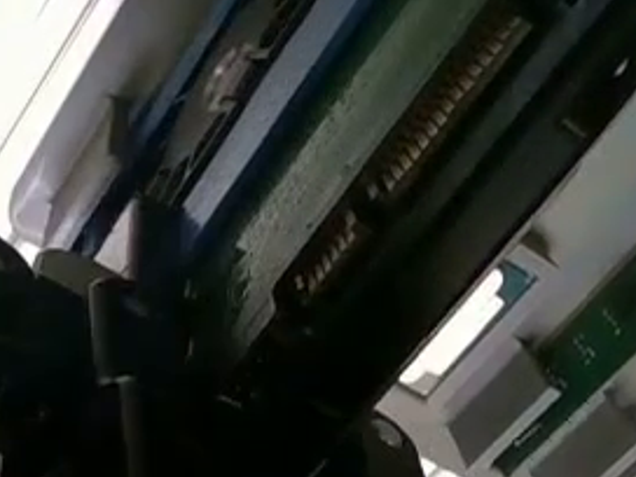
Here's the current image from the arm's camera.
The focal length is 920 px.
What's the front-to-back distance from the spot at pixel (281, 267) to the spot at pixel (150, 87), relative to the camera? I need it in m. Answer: approx. 0.124 meters
